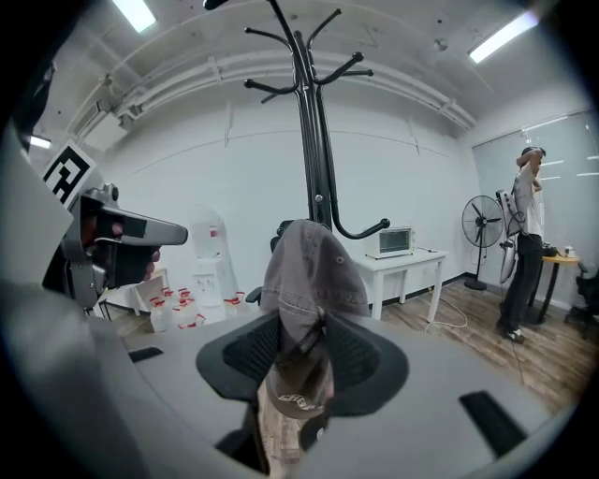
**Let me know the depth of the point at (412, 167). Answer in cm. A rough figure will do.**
About 161 cm.

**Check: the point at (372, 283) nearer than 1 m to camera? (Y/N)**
N

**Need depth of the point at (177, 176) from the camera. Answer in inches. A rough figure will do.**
The depth is 53 in.

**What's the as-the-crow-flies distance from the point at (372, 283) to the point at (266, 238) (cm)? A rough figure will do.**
Approximately 139 cm.

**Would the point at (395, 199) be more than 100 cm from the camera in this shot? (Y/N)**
Y

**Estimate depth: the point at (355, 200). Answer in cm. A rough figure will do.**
About 157 cm from the camera.

